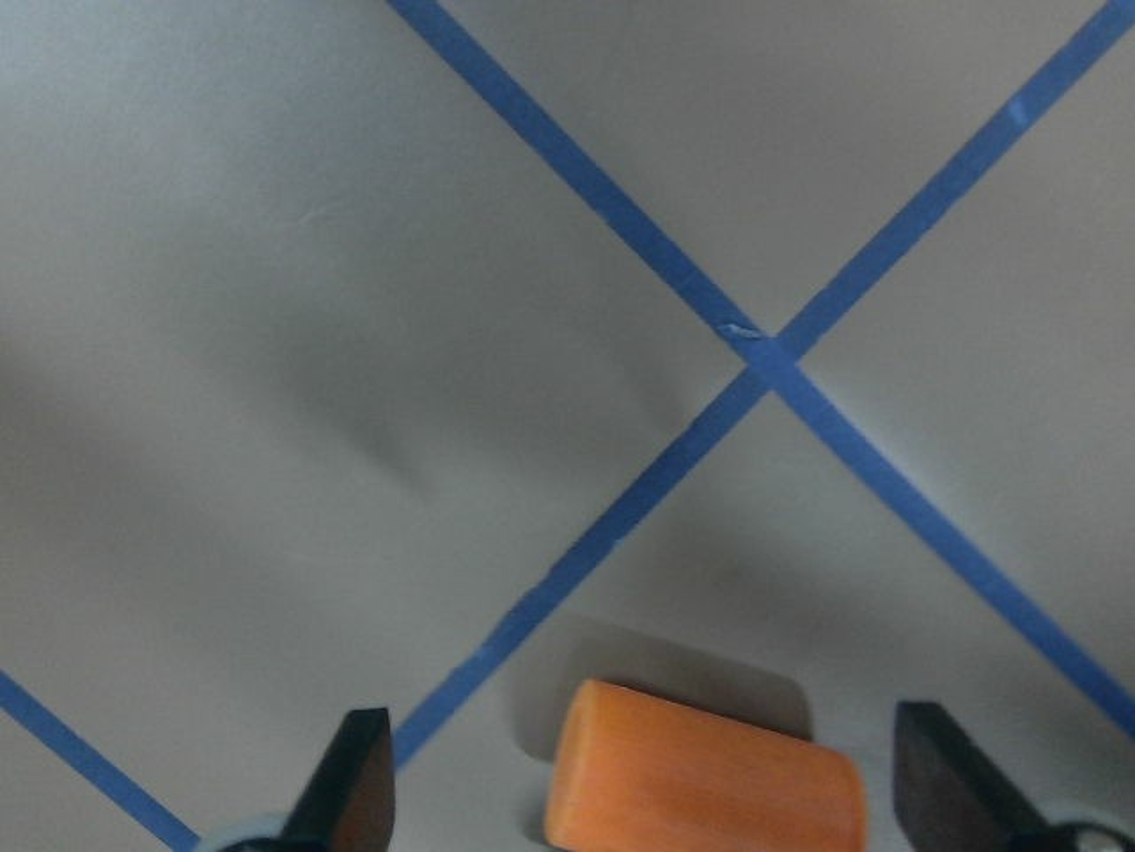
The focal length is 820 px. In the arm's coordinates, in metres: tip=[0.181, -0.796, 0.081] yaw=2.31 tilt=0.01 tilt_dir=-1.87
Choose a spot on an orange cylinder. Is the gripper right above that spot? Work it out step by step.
Orange cylinder: at (657, 776)
Going straight down, the gripper lands at: (616, 584)
Gap right in the image ≈ 0.008 m
Gap up in the image ≈ -0.043 m
Image right, in the arm's axes = (cos(yaw), sin(yaw)) = (cos(2.31), sin(2.31)) = (-0.674, 0.739)
Image up, in the arm's axes = (-sin(yaw), cos(yaw)) = (-0.739, -0.674)
Move = gap right × image right + gap up × image up = 0.008 × (-0.674, 0.739) + (-0.043) × (-0.739, -0.674) = (0.026, 0.035) m
New position = tip + move = (0.181, -0.796) + (0.026, 0.035) = (0.207, -0.761) m
Length of the move = √(0.026² + 0.035²) = 0.044 m
Lined up (within 0.02 m)? 0.044 ≥ 0.02, so no
